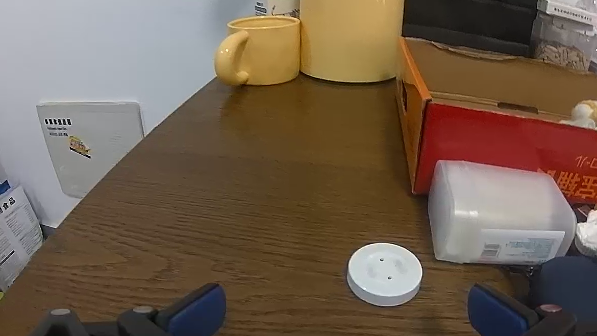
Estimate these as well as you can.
The white round cap width?
around 40mm
Does the white round cap or the bench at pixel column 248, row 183 sit farther from the camera?
the bench
Measure how far the white round cap at pixel column 384, row 272 and the bench are from each other.
around 135mm
